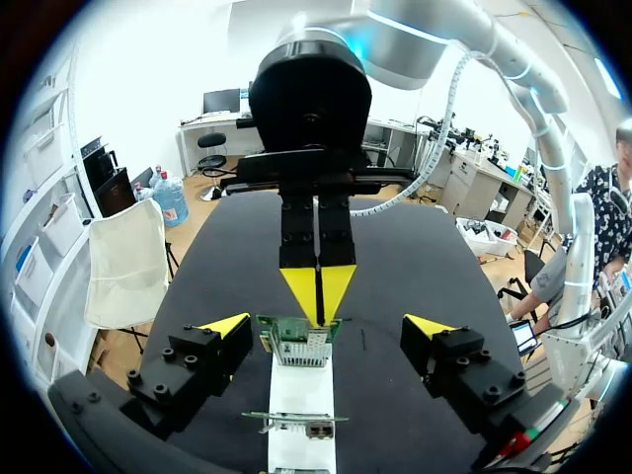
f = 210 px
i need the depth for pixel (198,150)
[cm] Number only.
233.3

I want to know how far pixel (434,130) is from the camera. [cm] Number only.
186.9

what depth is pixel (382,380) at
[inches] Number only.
9.2

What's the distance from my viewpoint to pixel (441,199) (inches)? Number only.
75.4

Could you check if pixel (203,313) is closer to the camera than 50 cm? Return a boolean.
true

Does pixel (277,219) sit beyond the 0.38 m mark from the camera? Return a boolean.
true

